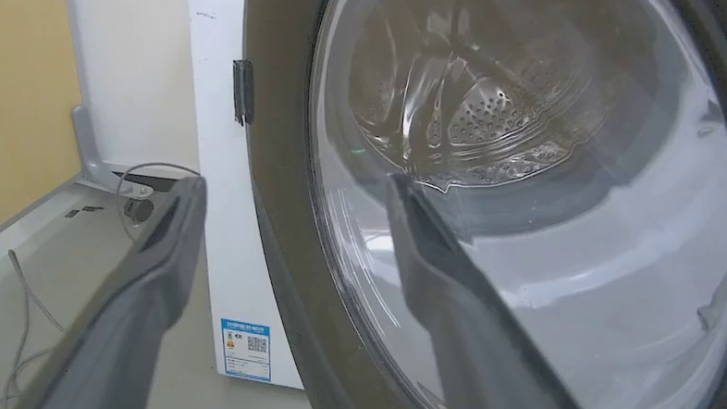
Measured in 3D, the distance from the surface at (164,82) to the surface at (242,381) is 68.8 cm.
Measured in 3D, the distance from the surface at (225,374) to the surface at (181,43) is 69.4 cm.
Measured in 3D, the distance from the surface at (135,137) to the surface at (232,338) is 69.3 cm.
